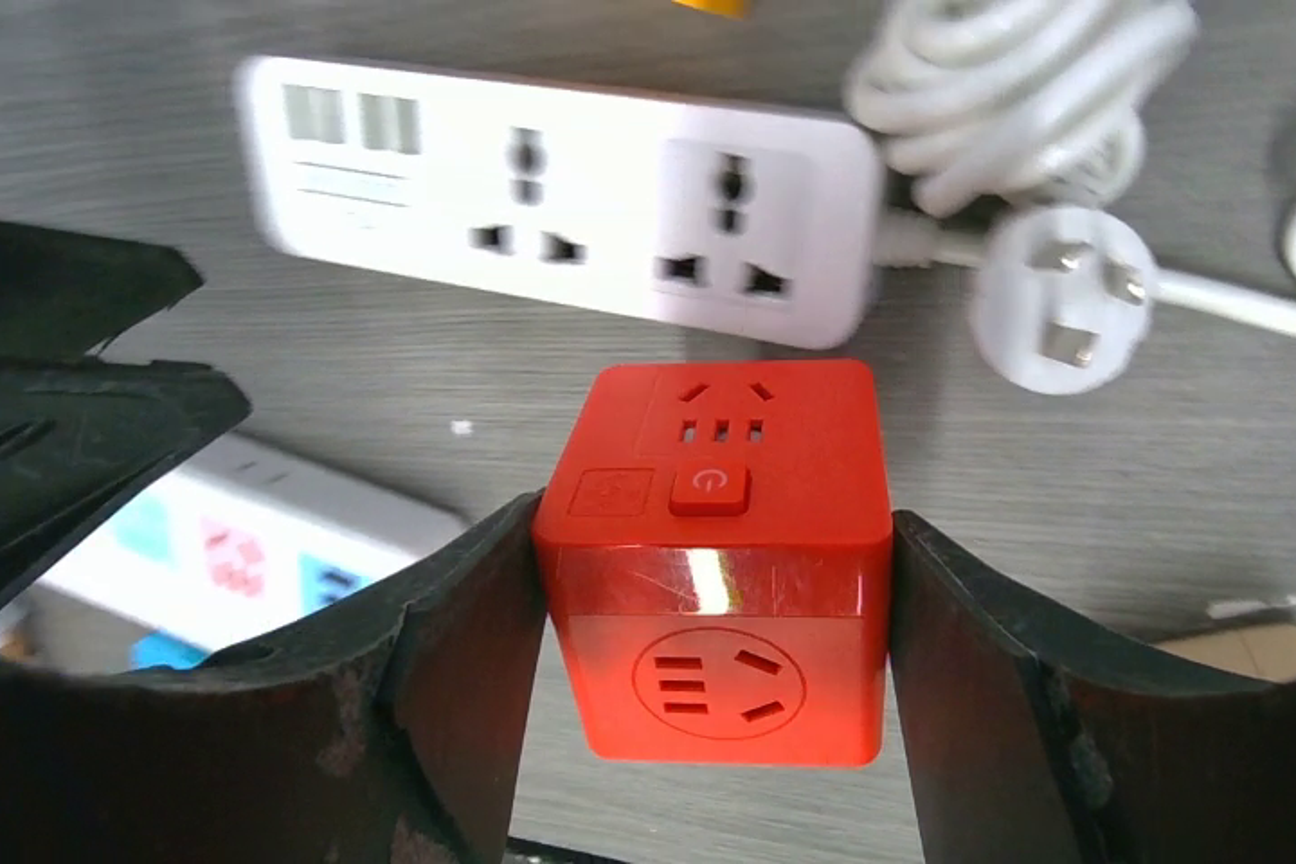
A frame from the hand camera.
The red plug measures 5.5 cm across.
Measured from the camera, the red plug is 12.4 cm away.
Measured in 3D, the distance from the red plug @ (x=715, y=521) to the pastel power strip @ (x=254, y=535) is 20.6 cm.
The camera sees the pastel power strip @ (x=254, y=535) at a depth of 25.6 cm.
